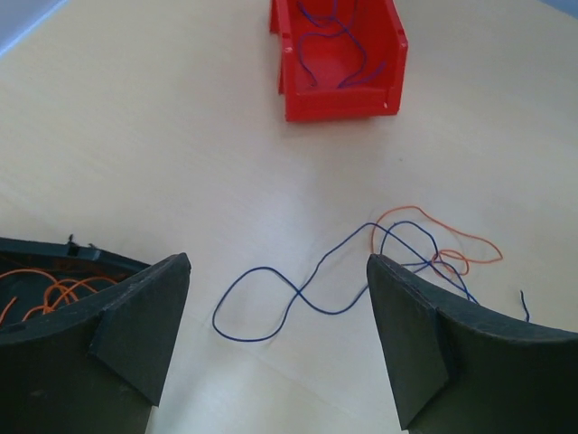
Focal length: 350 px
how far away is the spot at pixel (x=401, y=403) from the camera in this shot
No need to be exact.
Maybe 11cm.
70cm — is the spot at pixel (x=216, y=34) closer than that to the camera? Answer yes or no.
Yes.
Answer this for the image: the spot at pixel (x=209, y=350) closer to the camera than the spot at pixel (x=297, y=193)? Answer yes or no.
Yes.
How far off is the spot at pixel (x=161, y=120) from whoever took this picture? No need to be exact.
Roughly 37cm from the viewpoint.
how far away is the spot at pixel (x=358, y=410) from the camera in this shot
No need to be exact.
About 30cm from the camera.
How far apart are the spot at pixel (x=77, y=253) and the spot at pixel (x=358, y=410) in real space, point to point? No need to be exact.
I'd say 25cm.
